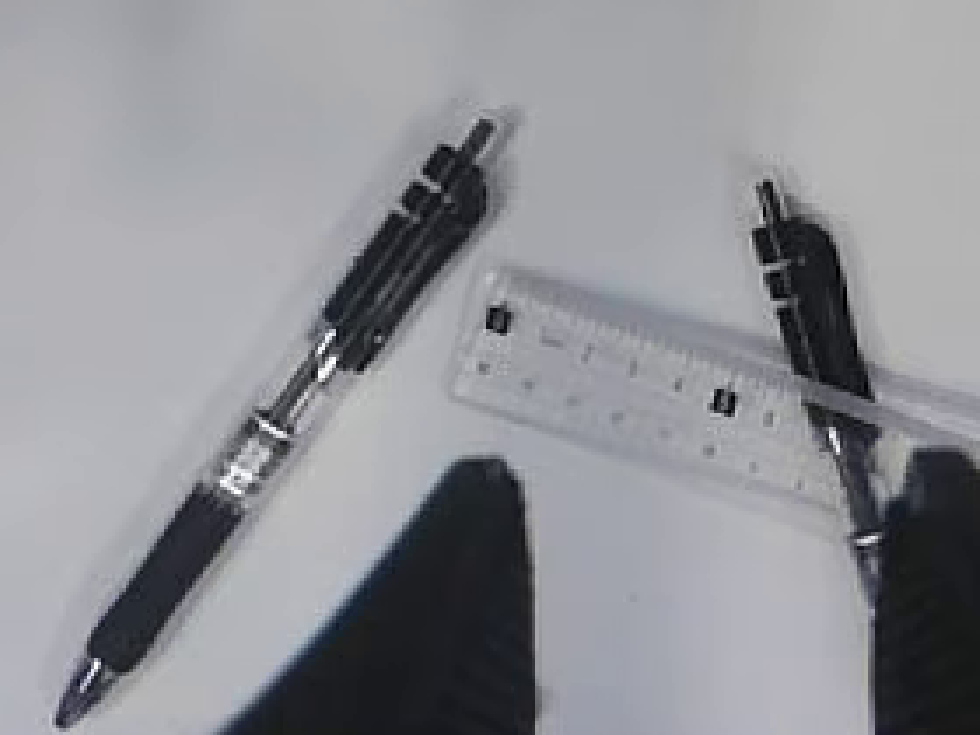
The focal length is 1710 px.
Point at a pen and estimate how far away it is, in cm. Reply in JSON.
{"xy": [439, 211], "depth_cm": 35.0}
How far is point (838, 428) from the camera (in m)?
0.351
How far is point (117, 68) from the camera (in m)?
0.360
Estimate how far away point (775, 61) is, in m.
0.362
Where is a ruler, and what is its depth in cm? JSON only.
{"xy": [694, 400], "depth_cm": 35.8}
